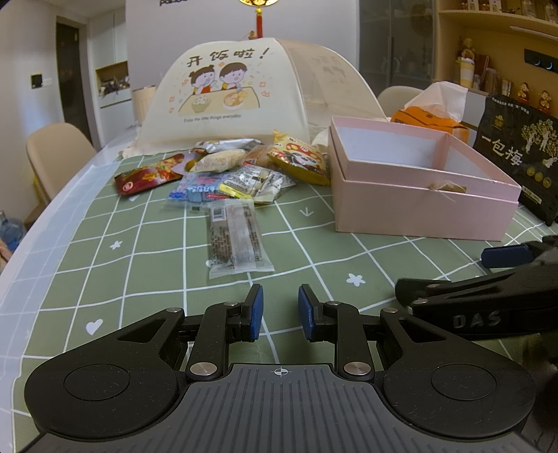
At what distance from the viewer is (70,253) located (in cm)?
20.9

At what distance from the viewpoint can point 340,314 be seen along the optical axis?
9.2 centimetres

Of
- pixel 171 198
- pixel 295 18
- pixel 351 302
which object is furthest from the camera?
pixel 295 18

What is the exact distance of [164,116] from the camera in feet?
1.51

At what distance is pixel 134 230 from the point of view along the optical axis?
239mm

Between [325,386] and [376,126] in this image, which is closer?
[325,386]

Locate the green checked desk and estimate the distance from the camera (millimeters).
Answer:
(146, 279), 183 millimeters

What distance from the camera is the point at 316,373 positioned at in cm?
5.9

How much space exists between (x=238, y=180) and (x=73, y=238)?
20.7 centimetres

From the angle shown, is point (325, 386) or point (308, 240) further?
point (308, 240)

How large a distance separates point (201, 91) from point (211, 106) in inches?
1.83

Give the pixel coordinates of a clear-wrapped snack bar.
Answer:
(237,240)

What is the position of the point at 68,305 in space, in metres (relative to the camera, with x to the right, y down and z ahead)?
(-0.172, 0.061, 0.154)

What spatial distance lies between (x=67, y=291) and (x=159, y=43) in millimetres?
1961

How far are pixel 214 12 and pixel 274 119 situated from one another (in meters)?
1.72

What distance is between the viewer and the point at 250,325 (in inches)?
3.84

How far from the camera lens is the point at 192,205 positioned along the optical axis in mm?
276

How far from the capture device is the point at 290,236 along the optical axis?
0.753 feet

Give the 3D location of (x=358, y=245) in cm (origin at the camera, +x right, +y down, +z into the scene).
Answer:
(6.8, 1.3, 21.6)
